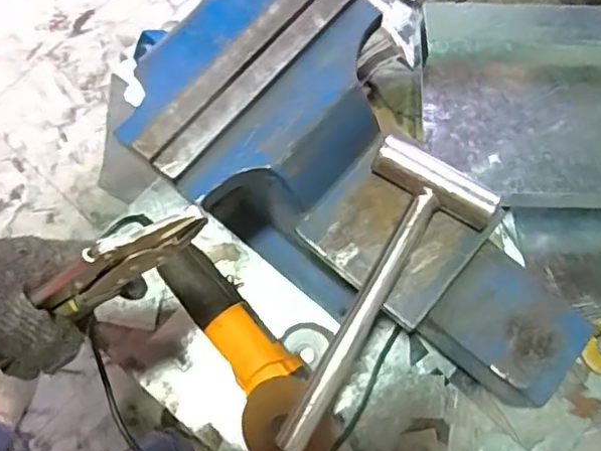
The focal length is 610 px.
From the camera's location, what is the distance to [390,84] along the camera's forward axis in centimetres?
76.3

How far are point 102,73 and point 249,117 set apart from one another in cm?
99.5

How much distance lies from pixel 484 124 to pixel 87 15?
1.07 m

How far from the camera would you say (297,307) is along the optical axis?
779mm

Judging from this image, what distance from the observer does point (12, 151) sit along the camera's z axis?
136.3 cm

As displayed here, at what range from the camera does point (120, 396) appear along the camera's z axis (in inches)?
48.30

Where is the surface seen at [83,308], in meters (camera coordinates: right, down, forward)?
(-0.142, 0.054, 0.410)

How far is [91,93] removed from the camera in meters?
1.40

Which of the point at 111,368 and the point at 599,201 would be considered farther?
the point at 111,368

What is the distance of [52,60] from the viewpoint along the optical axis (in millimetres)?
1423

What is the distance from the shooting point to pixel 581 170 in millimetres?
707

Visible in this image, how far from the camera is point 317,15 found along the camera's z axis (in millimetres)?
553

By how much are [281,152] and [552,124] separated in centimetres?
37.2

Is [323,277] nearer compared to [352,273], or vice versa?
[352,273]

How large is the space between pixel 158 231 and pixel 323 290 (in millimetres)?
389

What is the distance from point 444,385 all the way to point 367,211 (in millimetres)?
268

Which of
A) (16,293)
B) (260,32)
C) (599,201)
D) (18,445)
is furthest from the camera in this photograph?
(18,445)

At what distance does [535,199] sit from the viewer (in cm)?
70.8

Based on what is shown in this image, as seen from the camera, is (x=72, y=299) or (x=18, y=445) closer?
(x=72, y=299)

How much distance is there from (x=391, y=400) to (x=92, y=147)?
3.063ft

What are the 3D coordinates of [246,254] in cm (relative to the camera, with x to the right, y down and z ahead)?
(-6.8, 3.6, 77.5)

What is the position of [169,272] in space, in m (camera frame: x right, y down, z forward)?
(-0.150, 0.054, 0.711)

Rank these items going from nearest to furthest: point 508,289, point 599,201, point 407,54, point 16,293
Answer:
1. point 16,293
2. point 508,289
3. point 599,201
4. point 407,54
